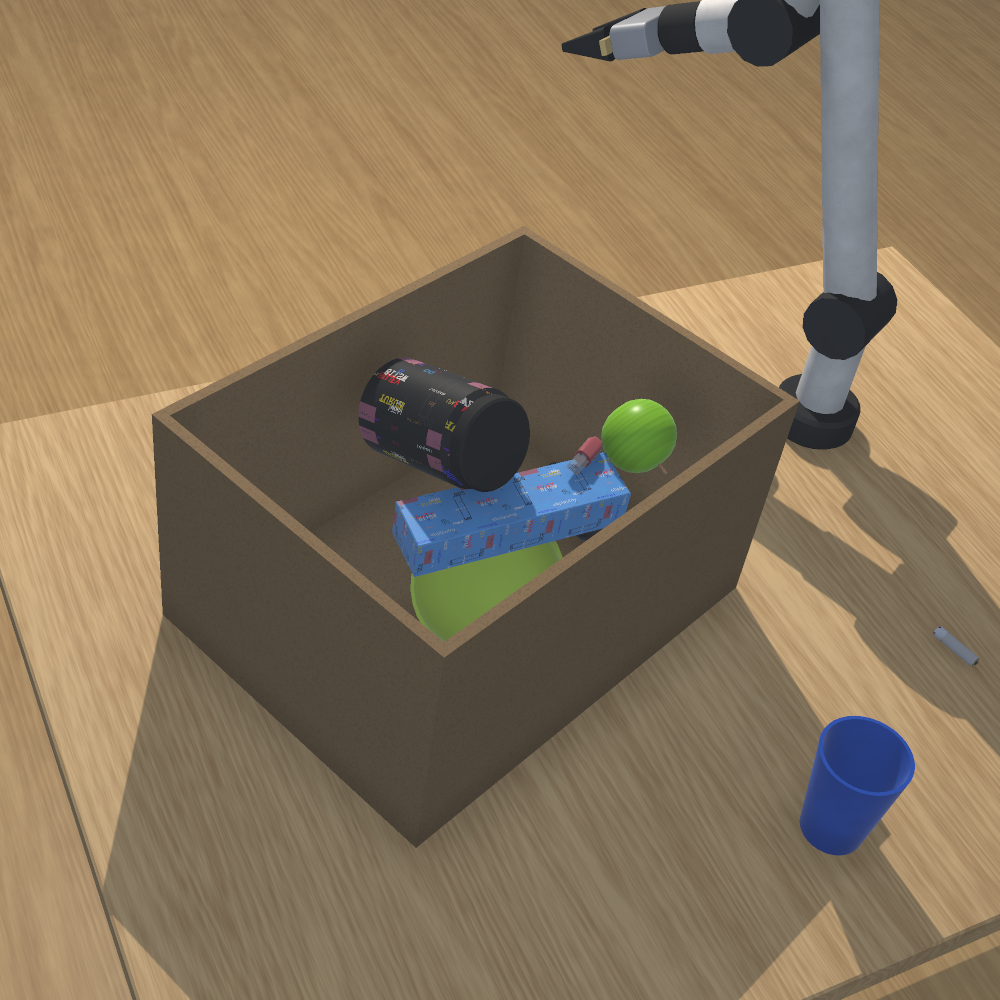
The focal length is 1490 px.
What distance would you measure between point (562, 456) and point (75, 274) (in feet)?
5.625

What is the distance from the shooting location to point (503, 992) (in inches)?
40.43

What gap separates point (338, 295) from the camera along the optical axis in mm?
2884

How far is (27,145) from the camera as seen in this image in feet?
10.248

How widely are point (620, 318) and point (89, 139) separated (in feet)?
7.298

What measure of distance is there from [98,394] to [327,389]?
4.924 feet

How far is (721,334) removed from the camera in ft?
5.250

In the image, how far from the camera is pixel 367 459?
4.315 ft

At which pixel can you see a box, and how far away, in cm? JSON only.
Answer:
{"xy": [508, 515], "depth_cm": 117.1}

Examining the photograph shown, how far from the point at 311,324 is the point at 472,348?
151.6 centimetres

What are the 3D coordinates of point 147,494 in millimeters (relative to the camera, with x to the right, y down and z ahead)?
(-314, -5, 1326)

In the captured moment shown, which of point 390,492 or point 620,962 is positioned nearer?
point 620,962

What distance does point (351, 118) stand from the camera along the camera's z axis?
11.016ft

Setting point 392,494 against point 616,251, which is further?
point 616,251

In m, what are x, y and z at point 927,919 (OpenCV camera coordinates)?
(0.318, 0.312, 1.110)

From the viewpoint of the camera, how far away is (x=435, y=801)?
1.077 meters

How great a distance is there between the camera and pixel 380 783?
109.2cm

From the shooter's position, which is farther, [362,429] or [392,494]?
[392,494]

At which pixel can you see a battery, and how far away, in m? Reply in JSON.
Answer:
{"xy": [956, 646], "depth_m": 1.300}
